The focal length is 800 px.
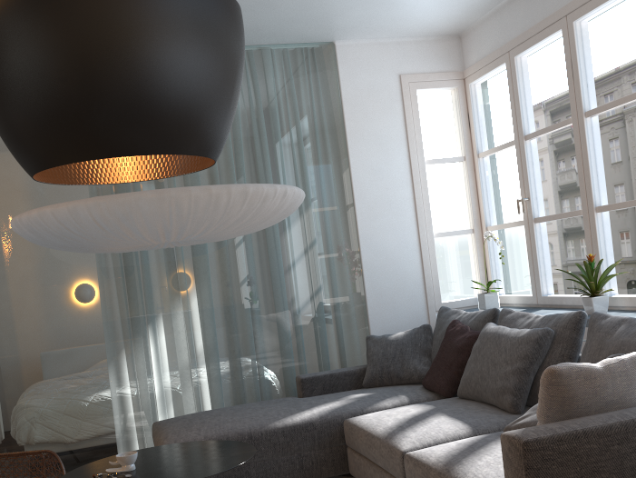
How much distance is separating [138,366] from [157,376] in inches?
5.5

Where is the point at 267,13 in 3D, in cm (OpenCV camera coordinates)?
(-30, -135, 492)

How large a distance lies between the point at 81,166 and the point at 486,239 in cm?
472

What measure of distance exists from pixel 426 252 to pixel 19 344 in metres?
2.80

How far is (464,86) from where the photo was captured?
19.4 ft

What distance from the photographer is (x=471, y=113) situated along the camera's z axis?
584cm

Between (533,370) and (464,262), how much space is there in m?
30.0

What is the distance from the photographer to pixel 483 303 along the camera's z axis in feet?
17.7

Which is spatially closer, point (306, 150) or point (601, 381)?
point (601, 381)

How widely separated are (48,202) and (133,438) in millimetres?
1605

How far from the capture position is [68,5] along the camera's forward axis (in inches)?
41.5

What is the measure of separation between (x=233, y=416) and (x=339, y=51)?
104 inches

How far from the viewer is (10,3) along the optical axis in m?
1.07

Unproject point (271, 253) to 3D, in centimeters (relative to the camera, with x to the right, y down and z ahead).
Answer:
(-31, 10, 548)

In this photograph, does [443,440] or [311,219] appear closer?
[443,440]

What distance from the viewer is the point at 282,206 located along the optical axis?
390cm

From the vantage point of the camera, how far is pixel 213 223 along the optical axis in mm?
3705

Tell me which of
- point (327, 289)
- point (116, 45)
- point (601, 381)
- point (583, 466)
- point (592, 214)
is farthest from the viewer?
point (327, 289)

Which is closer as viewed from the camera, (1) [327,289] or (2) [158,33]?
(2) [158,33]

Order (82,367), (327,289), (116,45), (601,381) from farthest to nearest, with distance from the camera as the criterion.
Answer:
(327,289), (82,367), (601,381), (116,45)

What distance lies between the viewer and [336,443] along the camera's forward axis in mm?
4323

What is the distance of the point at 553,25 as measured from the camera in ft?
15.4

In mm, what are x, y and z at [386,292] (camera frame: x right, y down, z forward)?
(489, 377, 5657)
